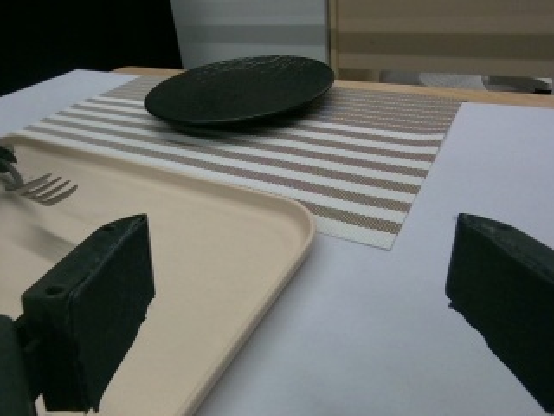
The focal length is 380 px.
Is the distance from the camera to the spot at pixel (x=165, y=106) smaller than the distance from the camera to the fork at (x=45, y=184)? (Y/N)
N
Is the distance from the camera to the spot at pixel (x=25, y=200) smaller than the distance from the camera to the spot at pixel (x=393, y=208)? (Y/N)
N
Is the distance from the camera to the spot at pixel (x=513, y=156) smaller than the distance from the camera to the spot at pixel (x=158, y=240)? (Y/N)
N
Is the distance from the camera to the spot at pixel (x=321, y=259) smaller than the distance from the camera to the spot at pixel (x=340, y=32)? (Y/N)
Y
In the actual world, the fork at (x=45, y=184) is how far from the spot at pixel (x=165, y=106)? Report lengths in centimetres.
around 14.4 centimetres
